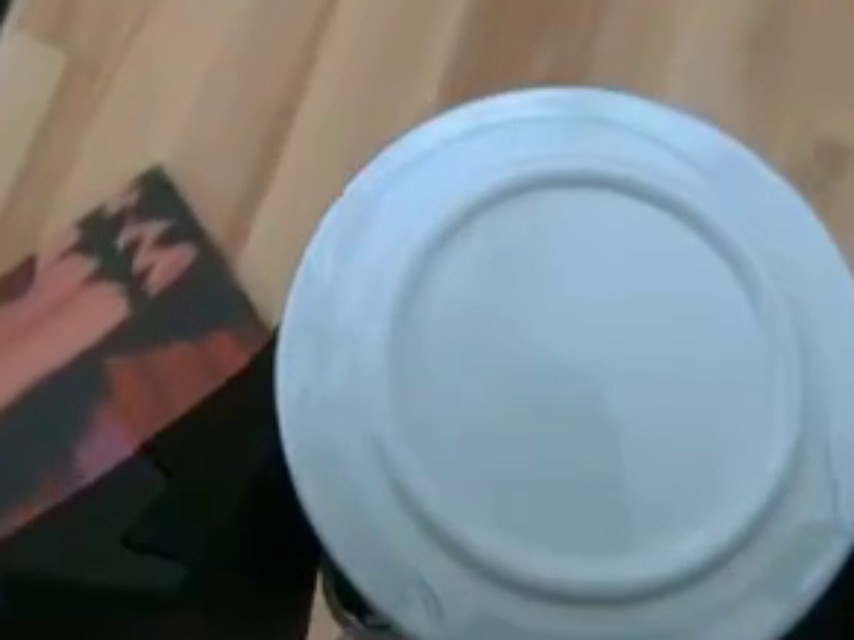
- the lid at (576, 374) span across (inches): 1.7
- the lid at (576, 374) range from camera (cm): 6.6
